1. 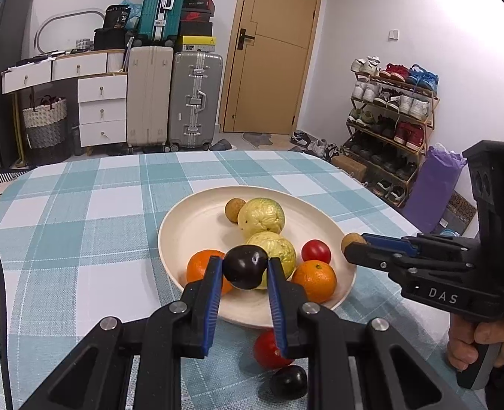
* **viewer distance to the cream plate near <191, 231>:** 25.9cm
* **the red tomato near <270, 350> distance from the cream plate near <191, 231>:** 16.3cm
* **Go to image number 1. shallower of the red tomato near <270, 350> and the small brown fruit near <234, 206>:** The red tomato
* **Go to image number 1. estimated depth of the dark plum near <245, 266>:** 11.7cm
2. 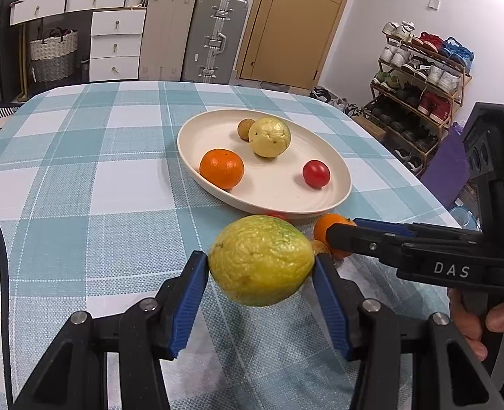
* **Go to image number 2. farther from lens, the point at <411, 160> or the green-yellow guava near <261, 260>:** The point at <411, 160>
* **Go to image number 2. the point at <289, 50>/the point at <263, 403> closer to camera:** The point at <263, 403>
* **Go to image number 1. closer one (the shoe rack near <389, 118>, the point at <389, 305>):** The point at <389, 305>
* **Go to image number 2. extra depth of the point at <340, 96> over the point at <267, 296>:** 235.7cm
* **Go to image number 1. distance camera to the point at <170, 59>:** 137.5cm
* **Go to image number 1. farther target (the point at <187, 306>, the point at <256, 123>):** The point at <256, 123>
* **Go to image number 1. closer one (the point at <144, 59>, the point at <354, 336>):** The point at <354, 336>
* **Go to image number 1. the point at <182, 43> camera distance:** 143.9cm
